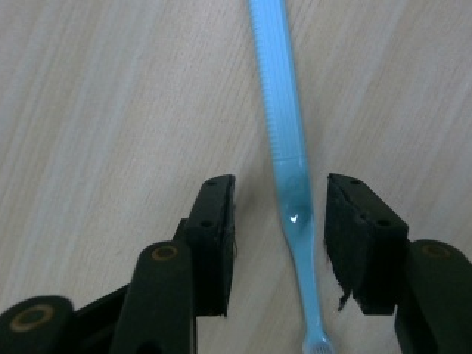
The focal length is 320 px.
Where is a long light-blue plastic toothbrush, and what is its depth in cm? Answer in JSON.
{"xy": [269, 16], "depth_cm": 11.7}
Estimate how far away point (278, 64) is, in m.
0.119
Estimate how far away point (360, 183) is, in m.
0.091
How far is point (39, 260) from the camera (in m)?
0.134
